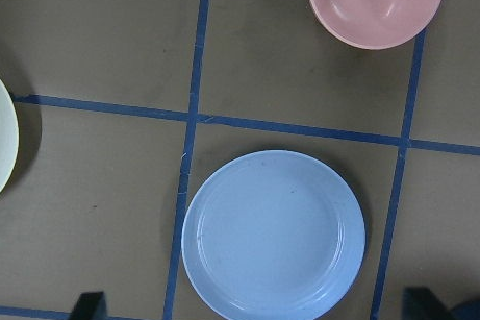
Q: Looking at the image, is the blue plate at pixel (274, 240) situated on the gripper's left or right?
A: right
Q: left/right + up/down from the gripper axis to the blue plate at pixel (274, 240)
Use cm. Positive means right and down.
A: (5.2, 11.0)
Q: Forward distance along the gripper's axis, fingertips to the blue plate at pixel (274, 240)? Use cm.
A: 36.9
